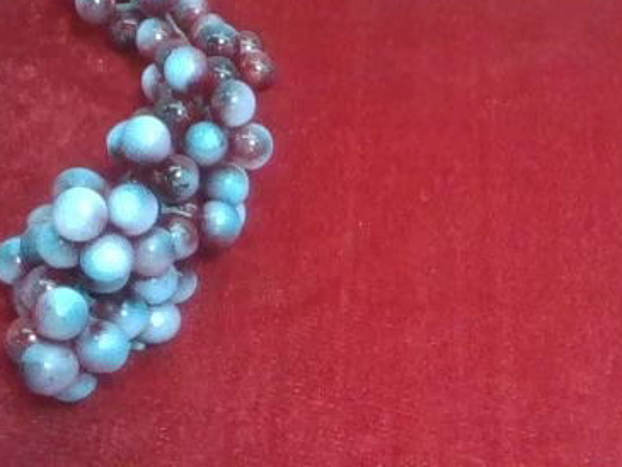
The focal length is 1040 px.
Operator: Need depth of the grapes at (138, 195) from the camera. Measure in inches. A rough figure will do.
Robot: 15 inches.
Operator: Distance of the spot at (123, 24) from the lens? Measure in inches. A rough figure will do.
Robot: 20 inches.
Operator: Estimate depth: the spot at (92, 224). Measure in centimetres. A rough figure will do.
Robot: 37 centimetres.
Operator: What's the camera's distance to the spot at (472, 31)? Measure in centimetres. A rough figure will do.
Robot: 51 centimetres.
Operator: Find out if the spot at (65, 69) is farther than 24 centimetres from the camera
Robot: Yes.
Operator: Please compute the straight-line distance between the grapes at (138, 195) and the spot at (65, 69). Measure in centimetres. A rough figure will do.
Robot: 17 centimetres.
